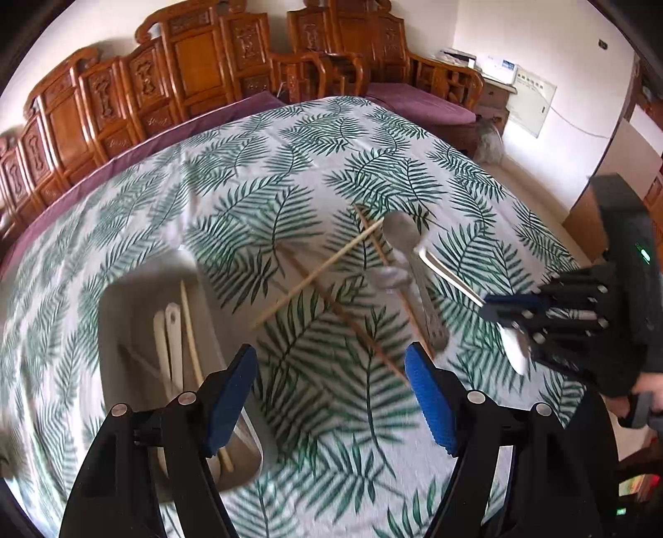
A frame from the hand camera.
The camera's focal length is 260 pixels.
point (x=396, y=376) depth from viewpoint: 20.2 cm
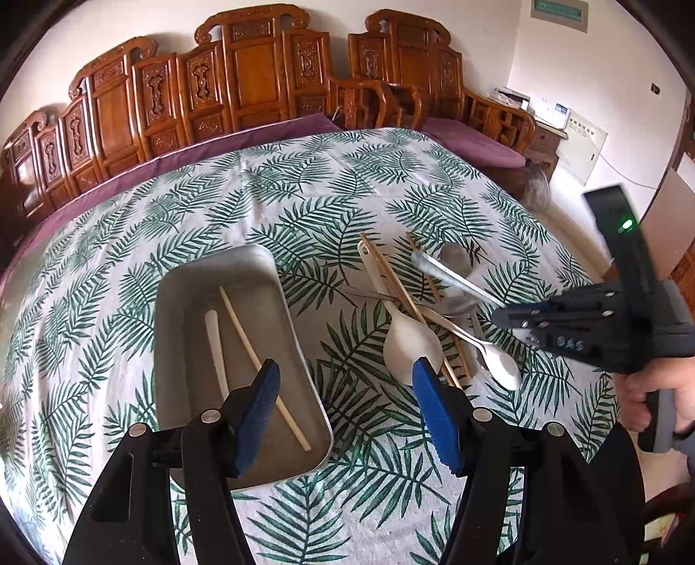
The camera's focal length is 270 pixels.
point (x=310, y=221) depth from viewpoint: 36.0 cm
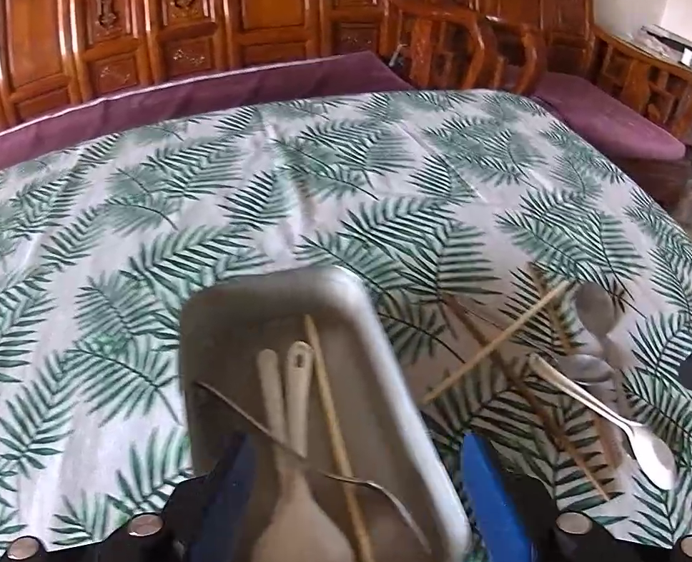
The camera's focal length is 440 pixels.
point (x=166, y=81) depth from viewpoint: 110.0 cm
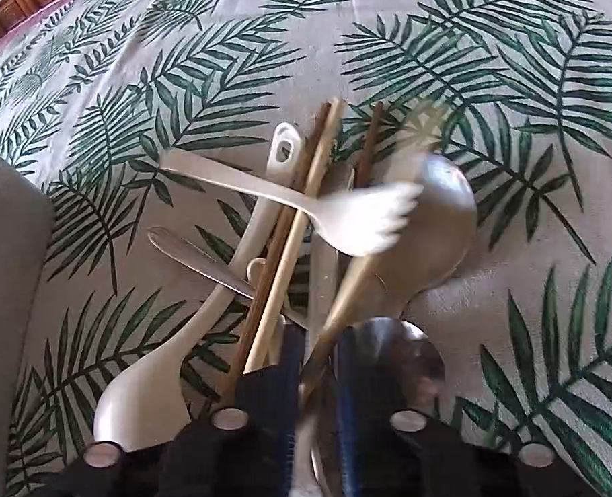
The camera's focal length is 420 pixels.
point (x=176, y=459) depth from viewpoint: 6.7 cm
